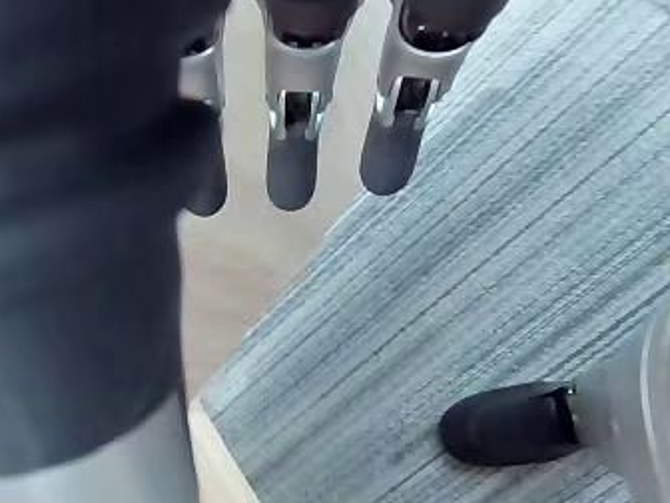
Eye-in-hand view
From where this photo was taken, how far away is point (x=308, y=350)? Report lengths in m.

It's about 0.659 meters away.

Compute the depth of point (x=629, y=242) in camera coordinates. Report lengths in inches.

Point (x=629, y=242) sits about 23.3 inches away.

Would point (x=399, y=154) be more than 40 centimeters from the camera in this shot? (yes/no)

No

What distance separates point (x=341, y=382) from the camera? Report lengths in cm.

Somewhere near 63.7 centimeters.

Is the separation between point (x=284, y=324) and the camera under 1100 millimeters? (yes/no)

Yes

